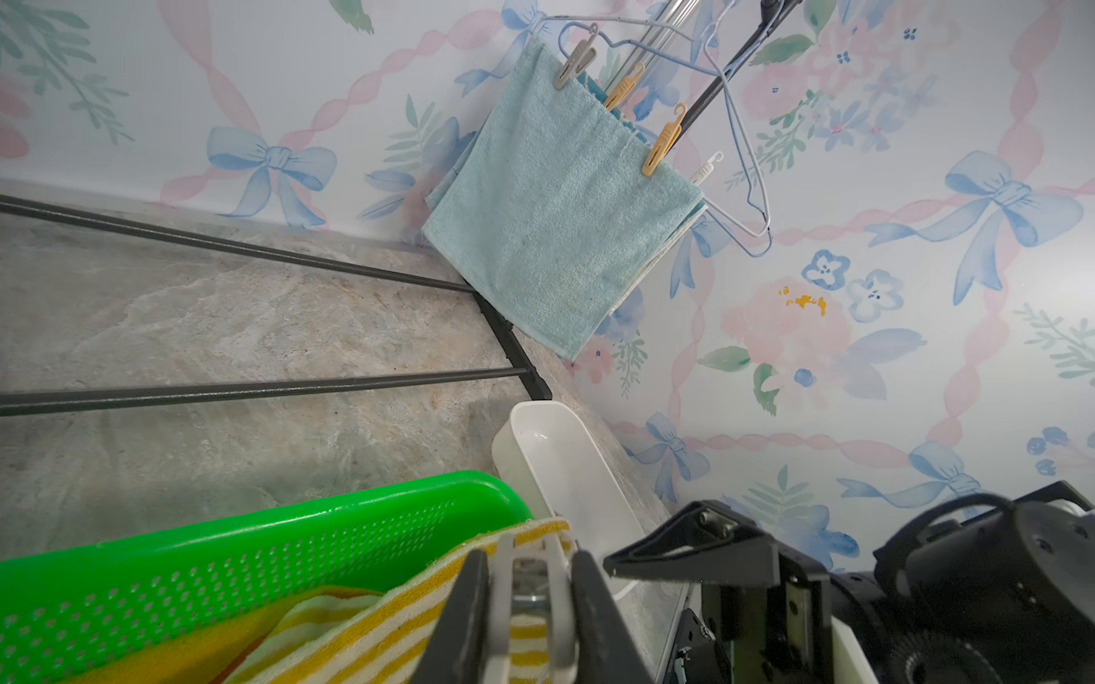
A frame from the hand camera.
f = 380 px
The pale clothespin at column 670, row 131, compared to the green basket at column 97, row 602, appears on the right side in the image.
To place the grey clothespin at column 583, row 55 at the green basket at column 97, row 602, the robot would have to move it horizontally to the left in the image.
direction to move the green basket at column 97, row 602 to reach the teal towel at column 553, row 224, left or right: right
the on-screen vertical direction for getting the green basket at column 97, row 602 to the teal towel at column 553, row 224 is up
